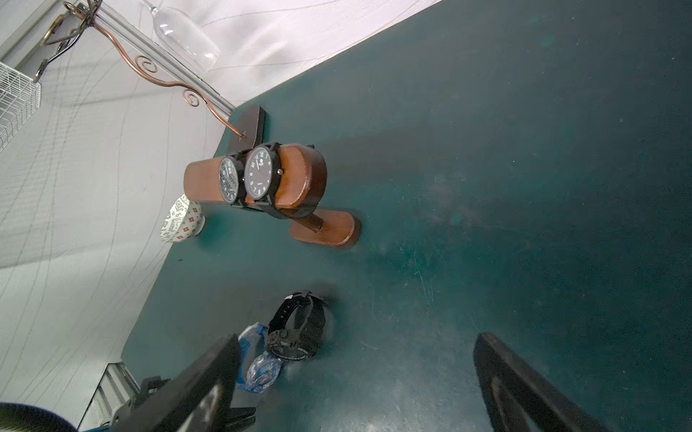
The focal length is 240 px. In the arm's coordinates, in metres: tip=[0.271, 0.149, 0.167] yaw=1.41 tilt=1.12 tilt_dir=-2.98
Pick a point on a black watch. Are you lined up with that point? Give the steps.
Black watch: at (263, 170)
Going straight down, the gripper lands at: (456, 363)
Gap right in the image ≈ -0.083 m
Gap up in the image ≈ 0.119 m
Image right, in the arm's axes = (cos(yaw), sin(yaw)) = (cos(1.41), sin(1.41)) = (0.160, 0.987)
Image up, in the arm's axes = (-sin(yaw), cos(yaw)) = (-0.987, 0.160)
Move = gap right × image right + gap up × image up = -0.083 × (0.160, 0.987) + 0.119 × (-0.987, 0.160) = (-0.131, -0.063) m
Goal = tip + move = (0.271, 0.149) + (-0.131, -0.063) = (0.140, 0.086) m
Distance to move = √((-0.131)² + (-0.063)²) = 0.145 m
Lined up (within 0.02 m)? 0.145 ≥ 0.02, so no
